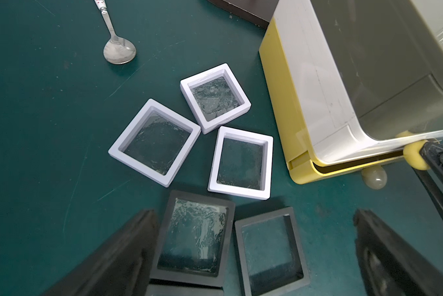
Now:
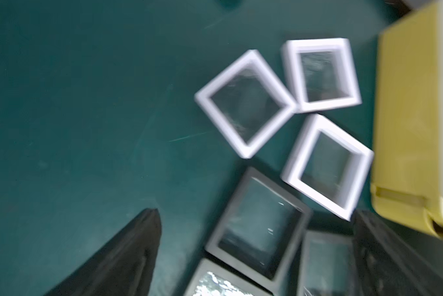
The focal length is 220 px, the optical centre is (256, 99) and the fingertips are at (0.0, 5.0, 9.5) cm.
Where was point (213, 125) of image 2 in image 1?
[133, 171]
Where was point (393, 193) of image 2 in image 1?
[296, 160]
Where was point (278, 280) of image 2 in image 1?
[223, 273]
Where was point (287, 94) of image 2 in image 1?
[189, 122]
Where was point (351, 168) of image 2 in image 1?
[263, 157]
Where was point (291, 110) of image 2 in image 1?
[196, 132]
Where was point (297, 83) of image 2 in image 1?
[195, 110]
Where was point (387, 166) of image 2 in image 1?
[290, 142]
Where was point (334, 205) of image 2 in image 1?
[255, 191]
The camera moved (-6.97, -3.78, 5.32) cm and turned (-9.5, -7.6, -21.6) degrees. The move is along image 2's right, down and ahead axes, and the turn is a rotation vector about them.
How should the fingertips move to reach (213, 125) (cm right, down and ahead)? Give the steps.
Same point in image 1: (133, 171)
Lens distortion: small
Corrected for the turn = (133, 171) rotated by (9.5, 7.6, 21.6) degrees = (161, 90)
Parallax in x = 161 - 213 = -52 px
Pixels from centre = 161 - 256 = -95 px
Depth = (focal length · move right - pixels from centre · move ahead) / parallax = (220 · (-6.97) - (-95) · 5.32) / (-52) = (-1533.4 - (-505.4)) / (-52) = -1028 / (-52) = 19.8 cm
Right of the camera ≈ -3.8 cm
Down from the camera ≈ 2.1 cm
From the fingertips = (right, down, depth) - fingertips = (-3.8, 2.1, 19.8) - (0.0, 5.0, 9.5) = (-3.8, -2.9, 10.3) cm
If I closed now, would that point be between the fingertips? no
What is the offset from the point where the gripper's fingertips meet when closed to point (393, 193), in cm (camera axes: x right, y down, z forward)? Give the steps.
Same point in image 1: (296, 160)
Lens distortion: small
Corrected for the turn = (296, 160) rotated by (9.5, 7.6, 21.6) degrees = (306, 140)
Parallax in x = 306 - 393 = -87 px
Pixels from centre = 306 - 256 = 50 px
Depth = (focal length · move right - pixels from centre · move ahead) / parallax = (220 · (-6.97) - 50 · 5.32) / (-87) = (-1533.4 - 266) / (-87) = -1799.4 / (-87) = 20.7 cm
Right of the camera ≈ 12.9 cm
Down from the camera ≈ 8.3 cm
From the fingertips = (right, down, depth) - fingertips = (12.9, 8.3, 20.7) - (0.0, 5.0, 9.5) = (12.9, 3.3, 11.2) cm
If I closed now, would that point be between the fingertips? no
